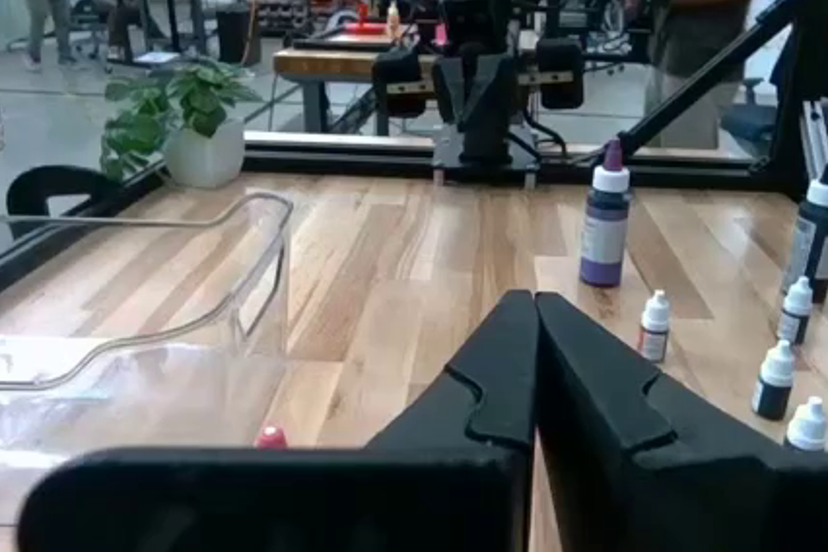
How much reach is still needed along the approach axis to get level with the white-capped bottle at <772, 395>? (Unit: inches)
Around 9.0 in.

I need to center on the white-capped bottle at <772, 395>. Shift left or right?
Right.

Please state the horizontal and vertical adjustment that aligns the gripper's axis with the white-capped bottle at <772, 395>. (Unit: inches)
Right 6.5 in; down 7.1 in.

